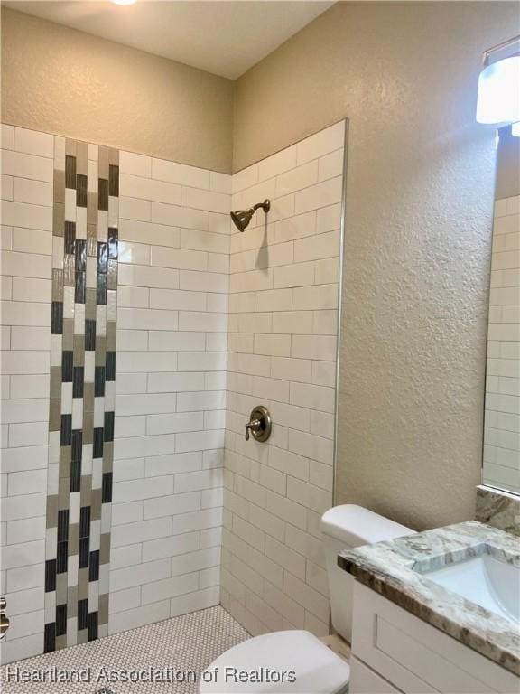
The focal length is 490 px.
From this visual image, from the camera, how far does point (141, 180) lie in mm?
2316

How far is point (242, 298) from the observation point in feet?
8.14

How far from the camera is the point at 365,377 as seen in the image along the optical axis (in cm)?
178

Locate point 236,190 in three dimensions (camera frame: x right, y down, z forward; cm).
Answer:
(-12, -81, 256)

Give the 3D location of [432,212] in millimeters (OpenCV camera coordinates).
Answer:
(539, -418, 1541)

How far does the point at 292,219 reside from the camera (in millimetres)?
2152

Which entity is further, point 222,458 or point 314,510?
point 222,458

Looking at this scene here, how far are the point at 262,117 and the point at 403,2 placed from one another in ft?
2.80

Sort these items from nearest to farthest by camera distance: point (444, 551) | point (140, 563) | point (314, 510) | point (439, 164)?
point (444, 551) → point (439, 164) → point (314, 510) → point (140, 563)

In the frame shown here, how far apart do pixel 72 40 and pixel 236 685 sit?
8.29 feet

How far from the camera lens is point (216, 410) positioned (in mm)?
2578

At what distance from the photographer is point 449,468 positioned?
1479 millimetres

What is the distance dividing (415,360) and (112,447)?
144cm

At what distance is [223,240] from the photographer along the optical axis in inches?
101

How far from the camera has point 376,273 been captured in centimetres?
175

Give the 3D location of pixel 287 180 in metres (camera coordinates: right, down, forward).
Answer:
(0.12, -0.74, 2.18)

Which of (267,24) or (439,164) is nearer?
(439,164)

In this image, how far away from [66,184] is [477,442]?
1899 millimetres

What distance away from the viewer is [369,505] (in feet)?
5.75

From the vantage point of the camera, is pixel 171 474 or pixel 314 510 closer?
pixel 314 510

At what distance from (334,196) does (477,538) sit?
1290 millimetres

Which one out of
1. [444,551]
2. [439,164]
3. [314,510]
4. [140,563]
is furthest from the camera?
[140,563]

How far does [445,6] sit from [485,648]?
1.70m
